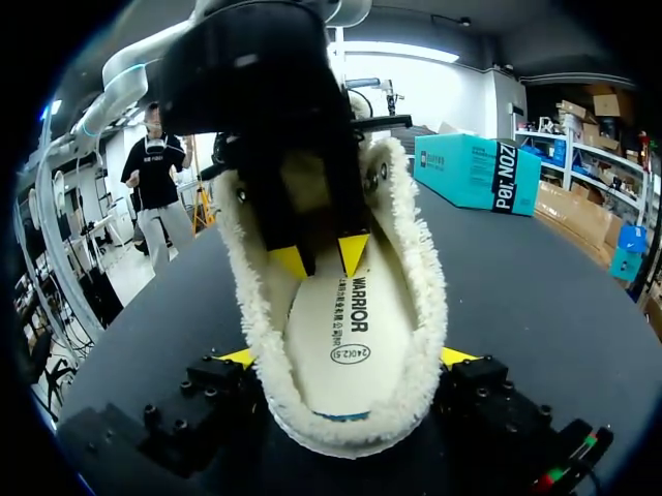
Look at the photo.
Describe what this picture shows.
Black grippers with yellow tips are positioned at a fleece-trimmed shoe over a dark table, with a teal box, storage shelves and a standing person in the background.
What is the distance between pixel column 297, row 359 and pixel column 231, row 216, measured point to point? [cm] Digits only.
8.0
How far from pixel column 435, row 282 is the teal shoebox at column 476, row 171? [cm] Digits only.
37.0
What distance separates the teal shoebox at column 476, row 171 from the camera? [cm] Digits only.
32.8
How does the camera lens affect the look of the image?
The wide-angle lens bends straight lines and leaves dark, curved corners around the view.
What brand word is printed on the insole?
The insole has the word "WARRIOR" printed on it in dark letters.
